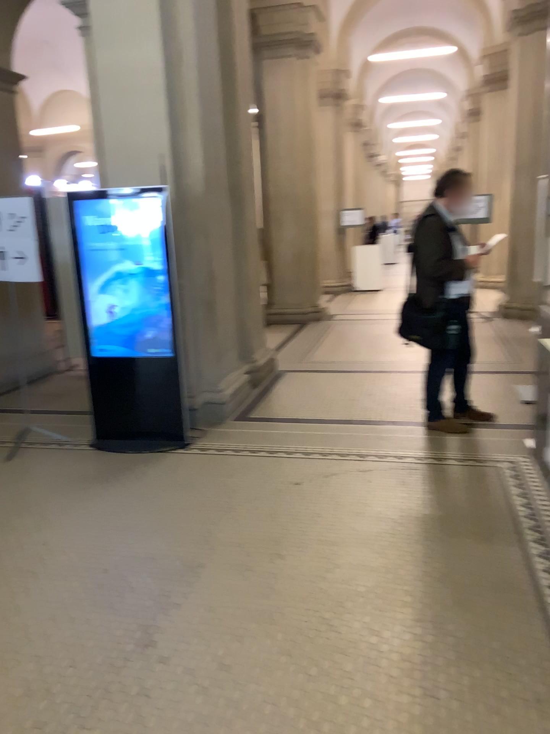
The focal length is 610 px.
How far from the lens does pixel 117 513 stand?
339cm

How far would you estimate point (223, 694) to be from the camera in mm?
2043

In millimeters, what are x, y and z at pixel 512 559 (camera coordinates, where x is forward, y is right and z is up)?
(2742, 1071, -879)

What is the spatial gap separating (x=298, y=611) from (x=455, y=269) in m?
2.52

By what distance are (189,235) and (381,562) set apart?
294cm

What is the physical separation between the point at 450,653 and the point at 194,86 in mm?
4152

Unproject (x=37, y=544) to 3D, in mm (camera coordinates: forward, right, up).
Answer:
(3084, -1216, -915)

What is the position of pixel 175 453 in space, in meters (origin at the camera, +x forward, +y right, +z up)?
(4.28, -0.72, -0.62)

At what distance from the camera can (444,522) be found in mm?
3109

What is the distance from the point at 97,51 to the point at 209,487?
3141mm

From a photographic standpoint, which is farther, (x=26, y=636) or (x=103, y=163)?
(x=103, y=163)

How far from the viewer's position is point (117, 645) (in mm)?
2305

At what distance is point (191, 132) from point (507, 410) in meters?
3.20

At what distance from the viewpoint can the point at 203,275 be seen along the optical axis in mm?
4934

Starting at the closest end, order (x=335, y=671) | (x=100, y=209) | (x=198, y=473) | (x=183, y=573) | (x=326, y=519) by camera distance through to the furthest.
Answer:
1. (x=335, y=671)
2. (x=183, y=573)
3. (x=326, y=519)
4. (x=198, y=473)
5. (x=100, y=209)

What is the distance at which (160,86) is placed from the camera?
4.44 meters

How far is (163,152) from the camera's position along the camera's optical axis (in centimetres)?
451

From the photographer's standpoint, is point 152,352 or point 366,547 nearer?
point 366,547

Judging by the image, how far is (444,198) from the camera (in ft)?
13.7

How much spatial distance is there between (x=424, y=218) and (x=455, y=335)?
823mm

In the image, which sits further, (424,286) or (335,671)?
(424,286)

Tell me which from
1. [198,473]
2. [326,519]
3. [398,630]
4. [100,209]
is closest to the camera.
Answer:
[398,630]

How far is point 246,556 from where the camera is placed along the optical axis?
2883 mm
